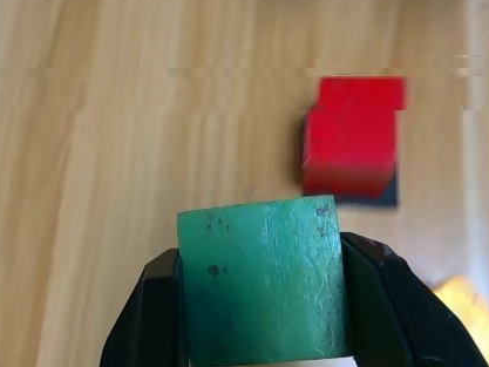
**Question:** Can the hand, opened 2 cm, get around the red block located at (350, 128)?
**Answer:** No

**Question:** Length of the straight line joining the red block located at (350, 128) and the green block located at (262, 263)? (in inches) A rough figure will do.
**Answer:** ~5 in

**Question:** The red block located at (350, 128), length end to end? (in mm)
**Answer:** ~57 mm

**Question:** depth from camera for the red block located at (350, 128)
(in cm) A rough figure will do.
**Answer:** ~22 cm

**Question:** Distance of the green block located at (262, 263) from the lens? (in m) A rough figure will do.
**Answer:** ~0.12 m

